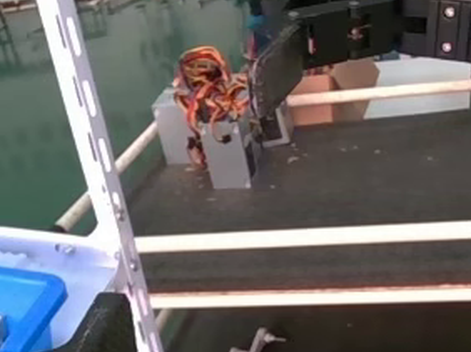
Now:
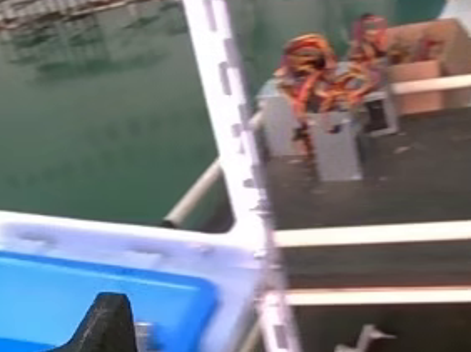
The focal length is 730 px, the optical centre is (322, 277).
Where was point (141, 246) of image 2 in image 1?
[7, 246]
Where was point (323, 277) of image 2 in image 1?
[208, 281]
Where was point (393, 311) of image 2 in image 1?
[279, 314]
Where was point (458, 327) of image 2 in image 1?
[347, 330]
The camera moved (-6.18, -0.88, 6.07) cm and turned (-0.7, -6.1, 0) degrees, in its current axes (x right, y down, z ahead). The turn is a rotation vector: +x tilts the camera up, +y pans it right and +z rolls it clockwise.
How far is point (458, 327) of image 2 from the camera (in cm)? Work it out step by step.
In image 1: (347, 330)
Lens distortion: small
With the camera's turn undone = (347, 330) rotated by (0.7, 6.1, 0) degrees = (425, 321)
Parallax in x = 425 - 458 = -33 px
Pixels from centre = 425 - 322 = 103 px
Depth = (focal length * move right - pixels from centre * move ahead) / parallax = (730 * (-6.18) - 103 * 6.07) / (-33) = (-4511.4 - 625.21) / (-33) = -5136.61 / (-33) = 155.7 cm
